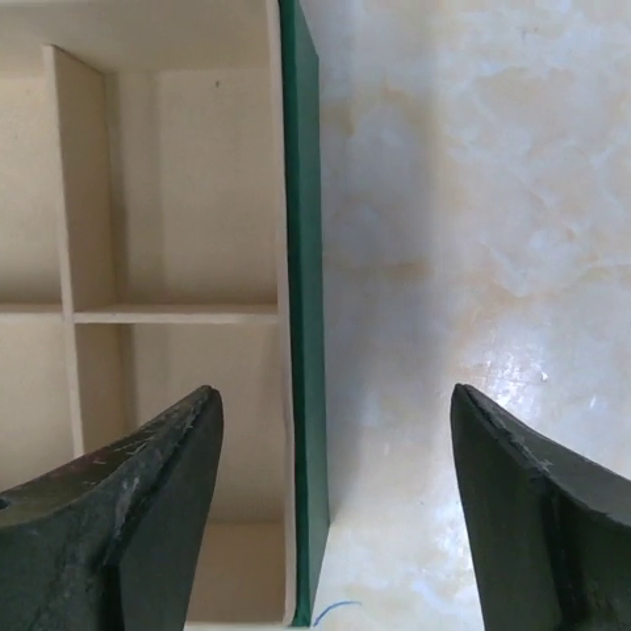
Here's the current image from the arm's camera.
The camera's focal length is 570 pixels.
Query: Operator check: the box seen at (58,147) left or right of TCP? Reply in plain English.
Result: Left, as far as I can tell.
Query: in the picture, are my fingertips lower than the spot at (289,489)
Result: No.
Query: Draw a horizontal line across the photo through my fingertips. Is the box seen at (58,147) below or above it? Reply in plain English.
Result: In the photo, the box seen at (58,147) is above the fingertips.
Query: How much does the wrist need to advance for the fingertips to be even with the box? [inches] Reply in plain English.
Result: 2.5 inches in the pointing direction.
